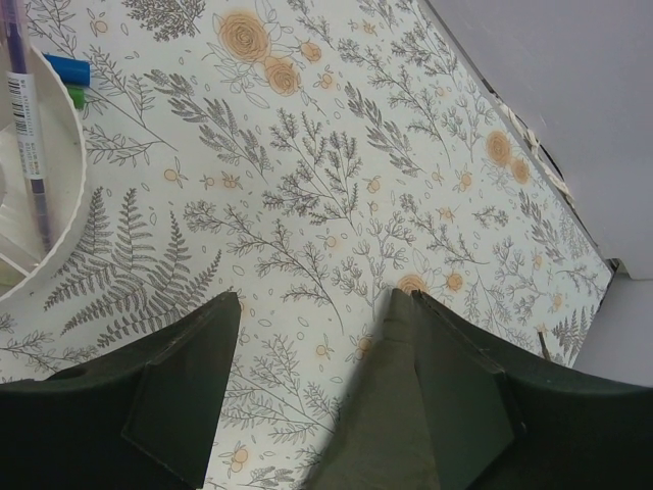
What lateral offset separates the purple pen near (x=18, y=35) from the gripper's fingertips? Around 0.126 metres left.
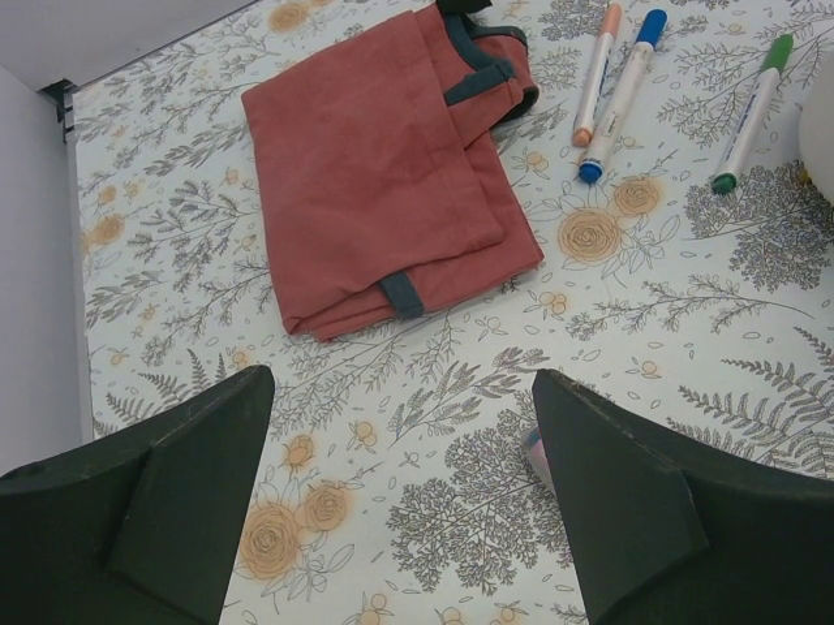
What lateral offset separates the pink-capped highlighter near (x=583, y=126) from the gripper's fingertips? Around 0.120 metres right.
